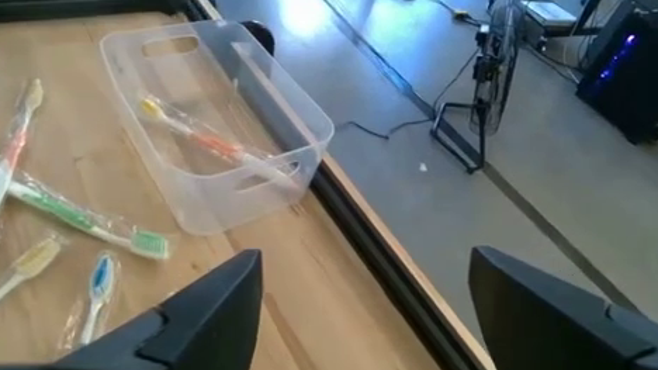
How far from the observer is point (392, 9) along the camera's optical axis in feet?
9.30

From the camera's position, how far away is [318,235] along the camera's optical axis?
40.7cm

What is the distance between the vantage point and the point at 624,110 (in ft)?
7.93

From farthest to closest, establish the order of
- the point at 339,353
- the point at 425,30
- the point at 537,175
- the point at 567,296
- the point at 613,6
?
the point at 613,6 > the point at 425,30 > the point at 537,175 > the point at 339,353 > the point at 567,296

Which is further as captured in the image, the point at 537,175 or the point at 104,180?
the point at 537,175

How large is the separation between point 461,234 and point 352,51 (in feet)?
3.93

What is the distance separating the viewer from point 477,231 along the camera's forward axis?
5.508ft

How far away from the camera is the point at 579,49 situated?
2983 mm

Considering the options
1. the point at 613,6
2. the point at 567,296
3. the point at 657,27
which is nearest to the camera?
the point at 567,296

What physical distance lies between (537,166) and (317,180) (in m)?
1.87

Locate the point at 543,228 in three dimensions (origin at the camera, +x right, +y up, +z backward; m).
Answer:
(0.840, -0.171, -1.772)

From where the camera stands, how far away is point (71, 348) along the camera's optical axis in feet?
0.97

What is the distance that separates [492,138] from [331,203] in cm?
186.9

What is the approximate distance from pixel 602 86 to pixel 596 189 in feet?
2.65

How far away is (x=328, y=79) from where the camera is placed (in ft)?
7.08

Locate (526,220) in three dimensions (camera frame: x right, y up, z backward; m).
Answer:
(0.778, -0.138, -1.783)

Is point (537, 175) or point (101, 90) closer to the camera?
point (101, 90)

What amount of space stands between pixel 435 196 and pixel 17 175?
154.1 centimetres

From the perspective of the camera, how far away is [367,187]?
5.612ft

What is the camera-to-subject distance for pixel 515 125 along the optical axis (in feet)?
7.34

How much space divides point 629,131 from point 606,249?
997mm

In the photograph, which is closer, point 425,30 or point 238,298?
point 238,298

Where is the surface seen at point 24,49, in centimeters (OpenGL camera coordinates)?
(-32.9, 14.6, -48.8)
